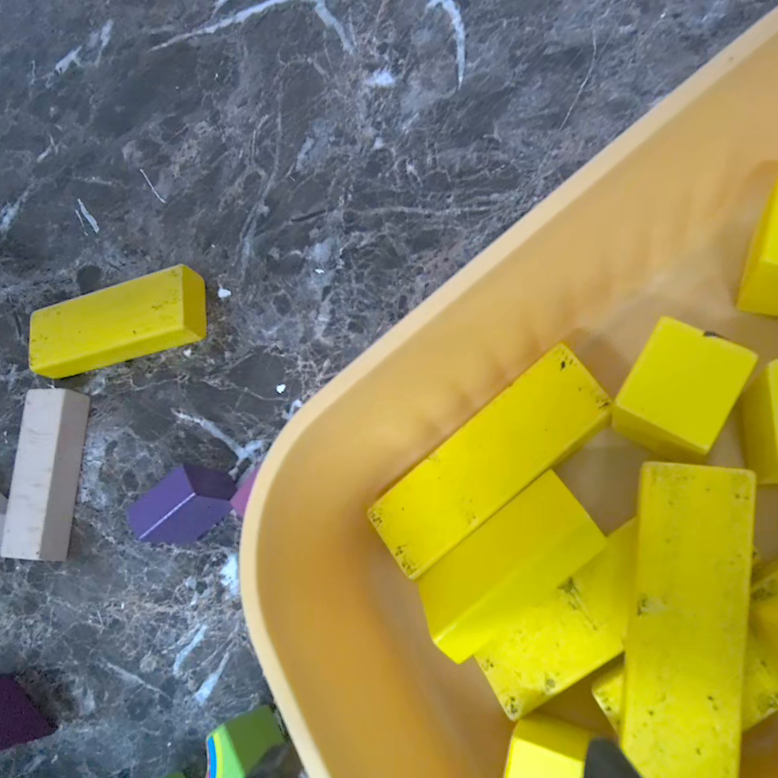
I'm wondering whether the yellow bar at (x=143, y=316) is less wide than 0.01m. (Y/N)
N
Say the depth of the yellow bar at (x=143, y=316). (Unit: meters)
0.243m
